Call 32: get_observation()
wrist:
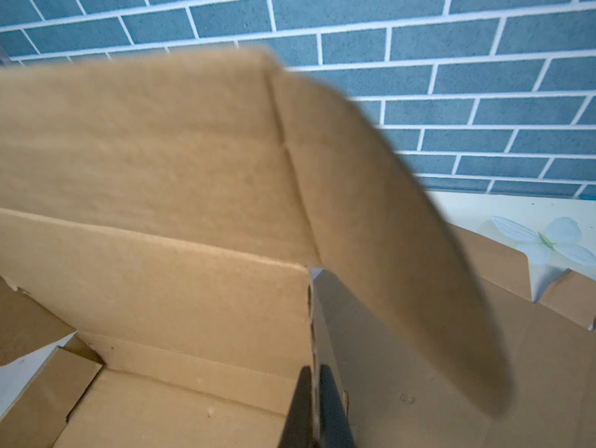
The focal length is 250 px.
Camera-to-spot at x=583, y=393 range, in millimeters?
204mm
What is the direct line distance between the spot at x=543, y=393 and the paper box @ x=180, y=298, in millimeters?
312mm
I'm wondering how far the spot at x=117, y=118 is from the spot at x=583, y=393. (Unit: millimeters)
365mm
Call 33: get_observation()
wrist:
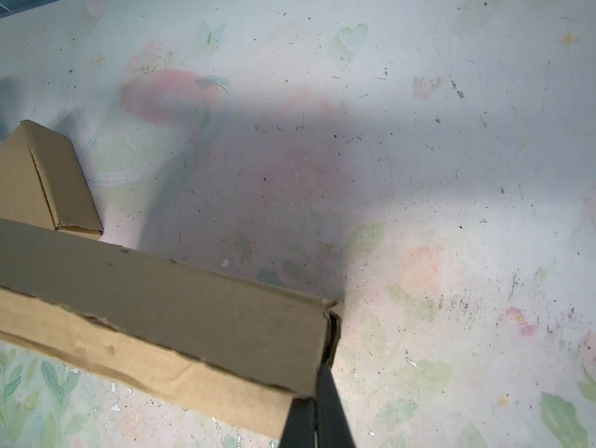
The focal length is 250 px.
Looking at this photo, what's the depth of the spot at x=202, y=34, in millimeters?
366mm
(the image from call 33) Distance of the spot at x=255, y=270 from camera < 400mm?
Yep
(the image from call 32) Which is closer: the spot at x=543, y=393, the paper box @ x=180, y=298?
The paper box @ x=180, y=298
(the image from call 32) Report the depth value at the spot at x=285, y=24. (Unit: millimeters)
357mm
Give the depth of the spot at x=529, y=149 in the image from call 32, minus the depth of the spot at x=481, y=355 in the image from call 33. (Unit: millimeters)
138mm
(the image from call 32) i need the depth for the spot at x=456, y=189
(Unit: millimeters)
434mm
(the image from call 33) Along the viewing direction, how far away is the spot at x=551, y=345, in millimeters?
207mm
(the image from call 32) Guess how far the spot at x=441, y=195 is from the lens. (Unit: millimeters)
407mm
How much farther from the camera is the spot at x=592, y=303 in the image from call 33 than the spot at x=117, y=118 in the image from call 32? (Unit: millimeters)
154mm
